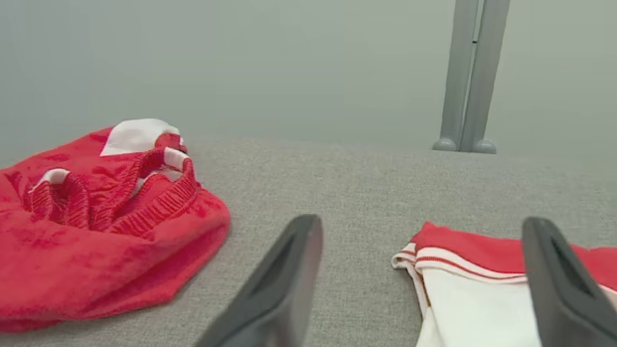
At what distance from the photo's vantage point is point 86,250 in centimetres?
27.5

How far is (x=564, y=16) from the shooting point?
2.159ft

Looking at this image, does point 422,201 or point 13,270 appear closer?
point 13,270

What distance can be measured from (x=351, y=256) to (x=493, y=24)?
52.0cm

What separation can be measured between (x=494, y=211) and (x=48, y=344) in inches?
11.33

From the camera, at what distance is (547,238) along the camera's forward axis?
0.308 ft

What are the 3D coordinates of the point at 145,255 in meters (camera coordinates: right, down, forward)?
(-0.084, 0.044, 0.273)

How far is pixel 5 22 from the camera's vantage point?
784mm

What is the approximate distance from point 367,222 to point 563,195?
170 millimetres

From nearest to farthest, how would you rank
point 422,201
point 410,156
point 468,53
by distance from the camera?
point 422,201 → point 410,156 → point 468,53

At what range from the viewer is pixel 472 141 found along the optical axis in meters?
0.77

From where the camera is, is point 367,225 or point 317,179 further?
point 317,179

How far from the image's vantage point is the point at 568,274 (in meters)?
0.08

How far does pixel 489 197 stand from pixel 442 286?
0.476ft

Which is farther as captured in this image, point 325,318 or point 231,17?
point 231,17

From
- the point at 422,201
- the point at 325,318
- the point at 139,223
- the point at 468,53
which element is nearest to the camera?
the point at 325,318

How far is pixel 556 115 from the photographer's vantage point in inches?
28.69

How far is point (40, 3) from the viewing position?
0.76m

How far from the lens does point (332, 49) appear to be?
2.411 feet

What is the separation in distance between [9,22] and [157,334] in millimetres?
689

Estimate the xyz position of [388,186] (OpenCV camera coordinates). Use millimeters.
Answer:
(65, 10, 388)

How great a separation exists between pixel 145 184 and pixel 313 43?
1.428 feet

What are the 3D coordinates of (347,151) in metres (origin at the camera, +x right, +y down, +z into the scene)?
(0.037, -0.020, 0.458)
